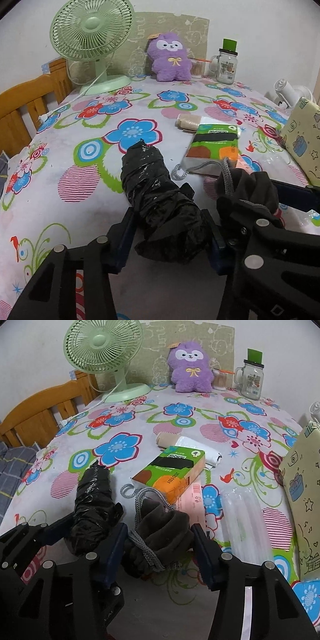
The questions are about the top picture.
The beige roll @ (187, 122) to the point at (208, 155), how far? Report lengths in inches.
Answer:
Around 3.6 inches.
If I'm looking through this camera, how far away is the point at (250, 164)? Report lengths in inches.
Answer:
Depth: 6.8 inches.
How far off is the purple plush toy @ (169, 59) from the point at (223, 230)? Report lengths in inches.
Answer:
I get 19.6 inches.
